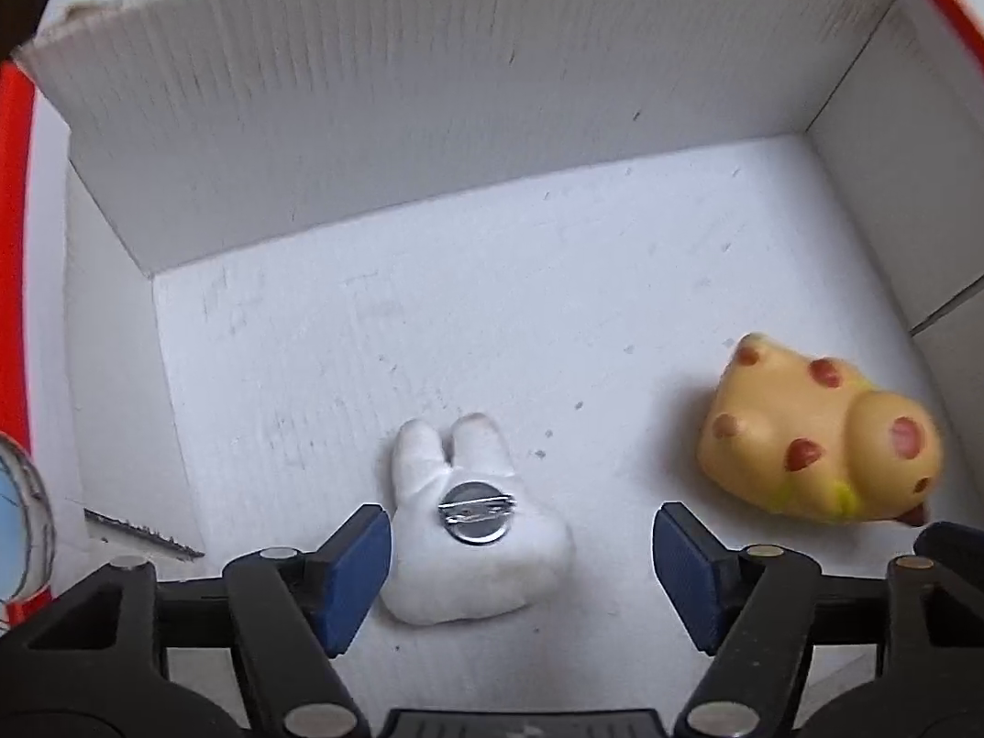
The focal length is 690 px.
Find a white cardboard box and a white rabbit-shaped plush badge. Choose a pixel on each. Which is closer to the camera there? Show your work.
White cardboard box: pixel (492, 110), depth ≈ 20.6 cm
White rabbit-shaped plush badge: pixel (470, 534), depth ≈ 17.0 cm
Comparison: 17.0 < 20.6
Closer: white rabbit-shaped plush badge
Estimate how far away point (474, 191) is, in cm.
24.1
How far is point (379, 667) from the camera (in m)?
0.181
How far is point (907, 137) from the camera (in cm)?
21.8
